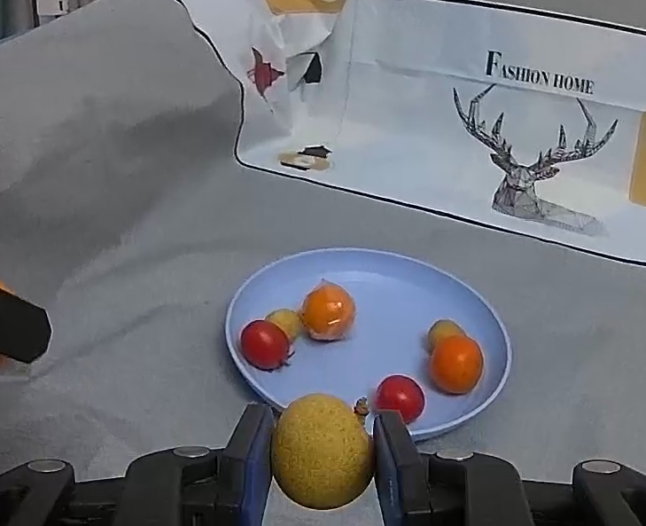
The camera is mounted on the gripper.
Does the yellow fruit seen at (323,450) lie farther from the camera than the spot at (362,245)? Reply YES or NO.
NO.
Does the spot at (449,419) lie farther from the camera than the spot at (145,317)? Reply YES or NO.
NO.
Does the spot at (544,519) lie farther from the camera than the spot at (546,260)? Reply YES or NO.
NO.
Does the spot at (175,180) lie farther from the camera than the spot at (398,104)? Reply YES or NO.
NO.
